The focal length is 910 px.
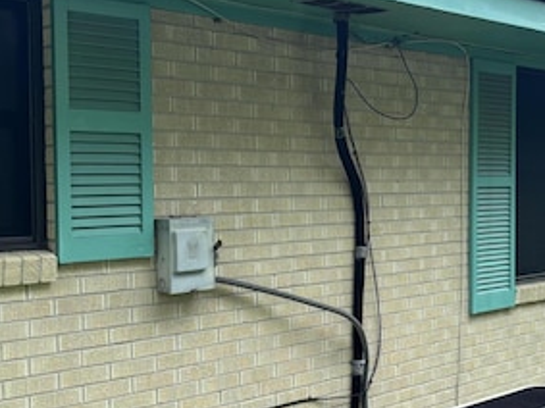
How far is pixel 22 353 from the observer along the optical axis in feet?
10.8

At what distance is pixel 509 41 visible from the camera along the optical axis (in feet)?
15.3

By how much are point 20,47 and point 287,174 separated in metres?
1.28

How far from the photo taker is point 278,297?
4.06 m

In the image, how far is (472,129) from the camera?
16.2ft

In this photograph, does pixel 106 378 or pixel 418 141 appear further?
pixel 418 141

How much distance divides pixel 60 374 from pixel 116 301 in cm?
34

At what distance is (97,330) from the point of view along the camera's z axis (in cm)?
349

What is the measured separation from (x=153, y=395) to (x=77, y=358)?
37cm

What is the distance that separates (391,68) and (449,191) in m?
0.79

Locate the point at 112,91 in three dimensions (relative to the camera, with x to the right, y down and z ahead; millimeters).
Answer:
(-583, -414, 3468)

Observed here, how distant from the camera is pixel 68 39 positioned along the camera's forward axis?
3.34m

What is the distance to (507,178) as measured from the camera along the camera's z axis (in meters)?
5.16

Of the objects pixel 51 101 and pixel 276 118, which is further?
pixel 276 118

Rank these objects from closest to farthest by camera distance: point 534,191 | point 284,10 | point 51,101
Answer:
1. point 51,101
2. point 284,10
3. point 534,191

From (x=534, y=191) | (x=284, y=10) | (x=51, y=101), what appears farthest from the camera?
(x=534, y=191)

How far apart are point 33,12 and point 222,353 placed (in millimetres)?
1537

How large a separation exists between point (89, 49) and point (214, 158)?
0.71 meters

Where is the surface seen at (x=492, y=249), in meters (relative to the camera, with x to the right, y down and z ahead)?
(1.25, 0.26, 5.07)

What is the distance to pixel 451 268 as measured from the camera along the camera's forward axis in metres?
4.87

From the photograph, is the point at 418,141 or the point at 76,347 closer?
the point at 76,347

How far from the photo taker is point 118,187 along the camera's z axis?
3.50m

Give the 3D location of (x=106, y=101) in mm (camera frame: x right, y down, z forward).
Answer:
(-601, -377, 3451)
